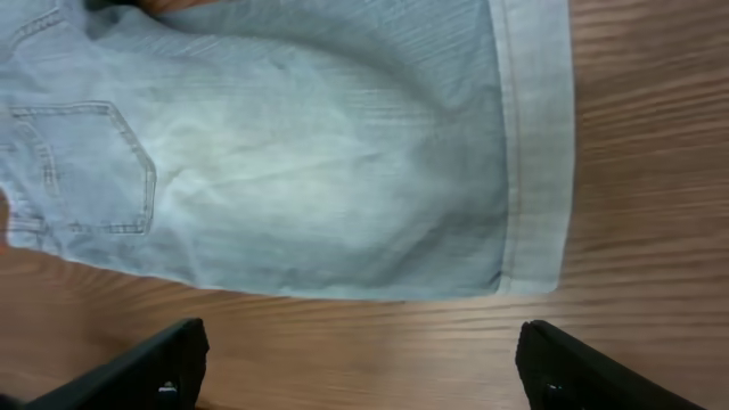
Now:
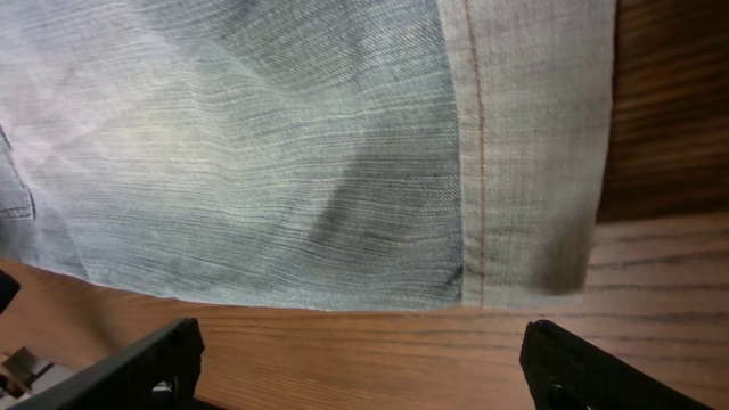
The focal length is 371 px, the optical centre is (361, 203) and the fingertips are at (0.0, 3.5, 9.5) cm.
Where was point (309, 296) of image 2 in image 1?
[404, 290]
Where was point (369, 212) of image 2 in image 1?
[451, 241]
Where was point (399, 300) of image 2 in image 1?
[460, 291]
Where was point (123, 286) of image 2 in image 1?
[237, 288]
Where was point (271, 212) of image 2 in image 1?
[381, 240]
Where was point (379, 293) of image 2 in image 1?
[449, 287]
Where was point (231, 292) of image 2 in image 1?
[343, 289]
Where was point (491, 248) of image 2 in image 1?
[517, 262]
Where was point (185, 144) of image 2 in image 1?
[329, 194]
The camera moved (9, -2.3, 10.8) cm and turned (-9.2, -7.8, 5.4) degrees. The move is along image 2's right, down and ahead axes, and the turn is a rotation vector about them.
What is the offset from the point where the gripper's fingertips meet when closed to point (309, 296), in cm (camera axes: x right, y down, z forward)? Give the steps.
Match in image 1: (404, 290)
Lens distortion: small
Without the rotation = (404, 290) rotated by (9.2, 7.8, -5.4) degrees = (460, 224)
Parallax in x = 460 - 309 = 151 px
Pixels from centre = 460 - 361 = 99 px
Depth = (focal length · move right - pixels from centre · move ahead) / parallax = (371 · 9 - 99 · 10.8) / 151 = (3339 - 1069.2) / 151 = 2269.8 / 151 = 15.0 cm
Right of the camera = (x - centre x) · depth / focal length = (309 - 361) · 15.0 / 371 = -2.1 cm
Down from the camera = (y - centre y) · depth / focal length = (296 - 203) · 15.0 / 371 = 3.8 cm
Offset = (right, down, depth) - fingertips = (-2.1, 3.8, 15.0) - (0.0, 3.5, 9.5) = (-2.1, 0.3, 5.5) cm
If I closed now, would that point be between the fingertips? no
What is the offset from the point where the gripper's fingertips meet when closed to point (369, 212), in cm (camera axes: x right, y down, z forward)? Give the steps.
Match in image 1: (451, 241)
Lens distortion: small
Without the rotation = (451, 241) rotated by (9.2, 7.8, -5.4) degrees = (507, 170)
Parallax in x = 507 - 369 = 138 px
Pixels from centre = 507 - 361 = 146 px
Depth = (focal length · move right - pixels from centre · move ahead) / parallax = (371 · 9 - 146 · 10.8) / 138 = (3339 - 1576.8) / 138 = 1762.2 / 138 = 12.8 cm
Right of the camera = (x - centre x) · depth / focal length = (369 - 361) · 12.8 / 371 = 0.3 cm
Down from the camera = (y - centre y) · depth / focal length = (212 - 203) · 12.8 / 371 = 0.3 cm
Offset = (right, down, depth) - fingertips = (0.3, 0.3, 12.8) - (0.0, 3.5, 9.5) = (0.3, -3.2, 3.3) cm
If I closed now, would that point be between the fingertips? no
